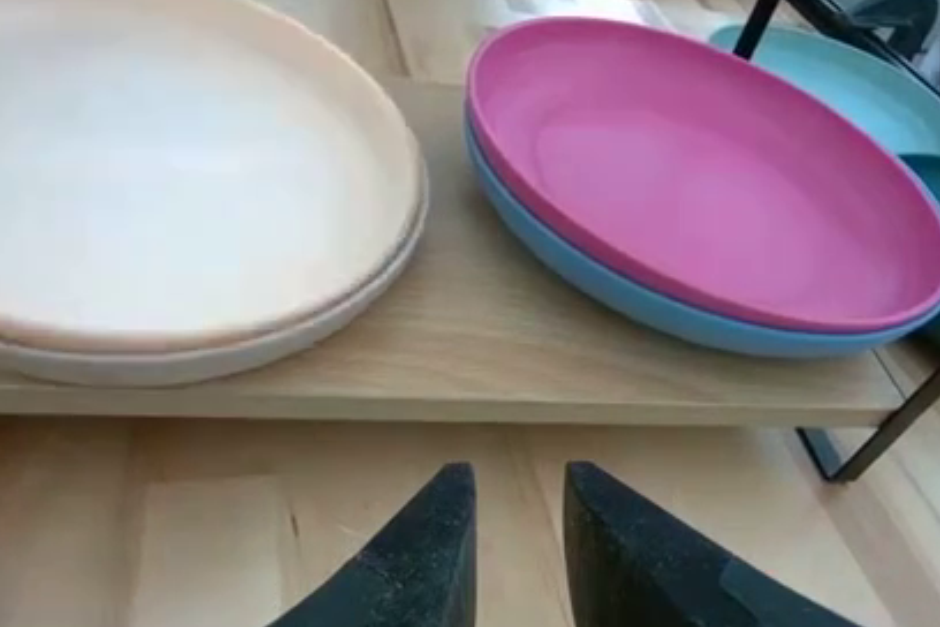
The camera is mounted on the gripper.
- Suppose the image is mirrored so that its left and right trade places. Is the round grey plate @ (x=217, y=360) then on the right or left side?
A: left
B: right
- B
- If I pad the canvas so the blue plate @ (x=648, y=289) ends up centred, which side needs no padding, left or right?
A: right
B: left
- B
